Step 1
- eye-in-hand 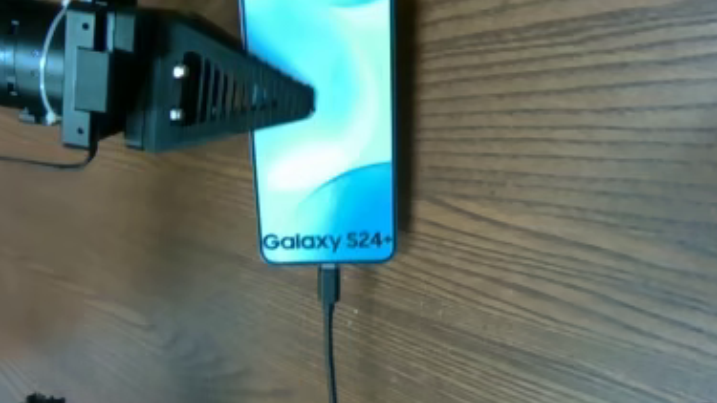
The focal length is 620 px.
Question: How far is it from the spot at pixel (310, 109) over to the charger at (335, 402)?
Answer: Roughly 209 mm

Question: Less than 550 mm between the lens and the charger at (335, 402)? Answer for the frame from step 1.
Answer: Yes

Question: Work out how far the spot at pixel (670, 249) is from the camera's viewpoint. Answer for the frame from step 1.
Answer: Roughly 261 mm

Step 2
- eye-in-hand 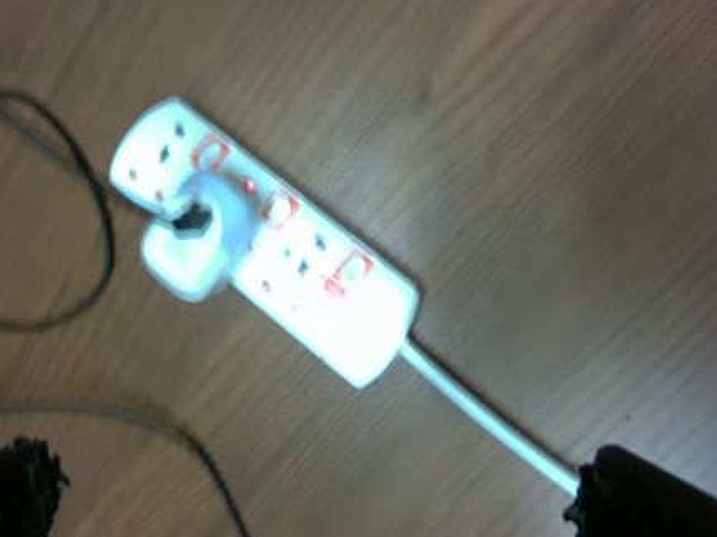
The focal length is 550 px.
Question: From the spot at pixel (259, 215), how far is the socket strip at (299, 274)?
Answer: Roughly 40 mm

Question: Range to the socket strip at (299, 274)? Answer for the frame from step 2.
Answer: Roughly 309 mm

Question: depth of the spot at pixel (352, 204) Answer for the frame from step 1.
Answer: Roughly 332 mm

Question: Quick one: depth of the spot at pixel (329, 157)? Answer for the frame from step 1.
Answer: Roughly 326 mm

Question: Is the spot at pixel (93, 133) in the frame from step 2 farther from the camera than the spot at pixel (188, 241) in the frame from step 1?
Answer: No

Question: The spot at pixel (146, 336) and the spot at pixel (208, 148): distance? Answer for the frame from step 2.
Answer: Roughly 139 mm

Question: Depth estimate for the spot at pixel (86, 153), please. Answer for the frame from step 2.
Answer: Roughly 356 mm

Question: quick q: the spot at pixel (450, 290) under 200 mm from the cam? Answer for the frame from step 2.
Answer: No

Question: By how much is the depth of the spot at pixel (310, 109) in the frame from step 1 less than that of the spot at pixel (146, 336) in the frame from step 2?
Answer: 48 mm

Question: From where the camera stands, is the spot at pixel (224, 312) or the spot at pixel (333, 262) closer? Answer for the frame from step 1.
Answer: The spot at pixel (333, 262)

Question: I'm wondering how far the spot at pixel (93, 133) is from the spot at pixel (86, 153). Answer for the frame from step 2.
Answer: Roughly 14 mm

